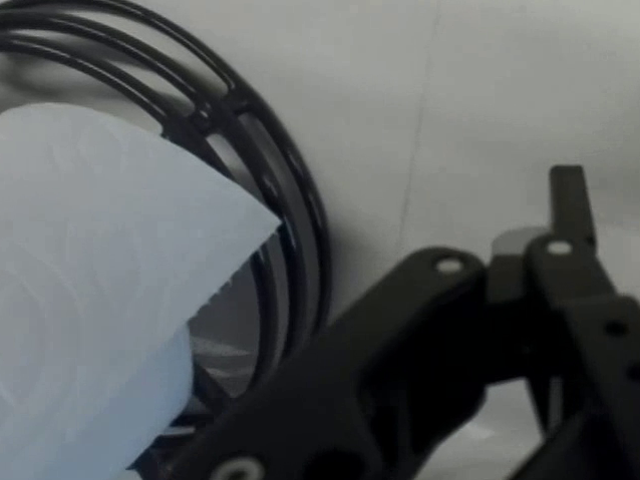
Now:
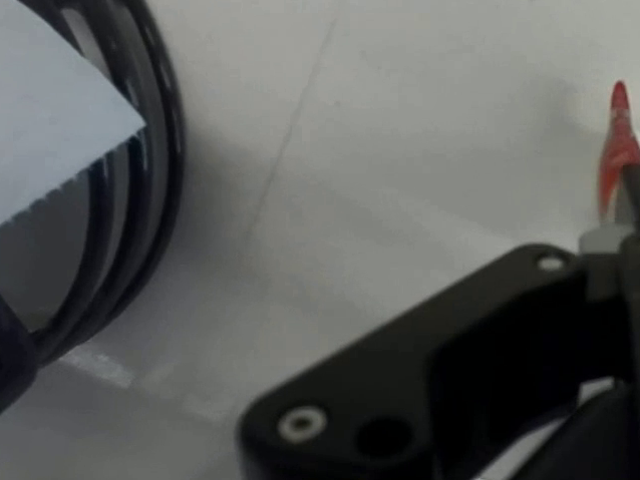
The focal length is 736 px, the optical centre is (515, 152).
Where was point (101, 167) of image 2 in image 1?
[258, 255]
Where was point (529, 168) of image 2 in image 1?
[621, 198]
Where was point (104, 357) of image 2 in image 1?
hidden
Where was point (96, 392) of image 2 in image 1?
hidden
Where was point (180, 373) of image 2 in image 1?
hidden
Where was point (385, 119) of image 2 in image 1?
[483, 174]
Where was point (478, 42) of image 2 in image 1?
[550, 91]
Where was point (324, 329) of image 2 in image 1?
hidden
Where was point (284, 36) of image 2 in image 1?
[384, 118]
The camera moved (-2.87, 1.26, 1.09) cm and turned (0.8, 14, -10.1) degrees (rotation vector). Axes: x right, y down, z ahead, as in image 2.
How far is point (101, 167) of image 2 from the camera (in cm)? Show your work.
Same point in image 1: (258, 255)
Lens distortion: small
With the camera's turn undone = (258, 255) rotated by (-0.8, -14, 10.1) degrees = (15, 210)
Parallax in x = 15 - 101 = -86 px
Pixels from centre = 15 - 515 = -500 px
Depth = (focal length × move right - pixels from centre × move ahead) / parallax = (736 × (-2.87) - (-500) × 1.09) / (-86) = (-2112.32 - (-545)) / (-86) = -1567.32 / (-86) = 18.2 cm
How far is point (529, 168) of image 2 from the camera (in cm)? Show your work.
Same point in image 1: (621, 198)
Lens distortion: small
With the camera's turn undone = (621, 198) rotated by (-0.8, -14, 10.1) degrees = (431, 210)
Parallax in x = 431 - 529 = -98 px
Pixels from centre = 431 - 515 = -84 px
Depth = (focal length × move right - pixels from centre × move ahead) / parallax = (736 × (-2.87) - (-84) × 1.09) / (-98) = (-2112.32 - (-91.56)) / (-98) = -2020.76 / (-98) = 20.6 cm
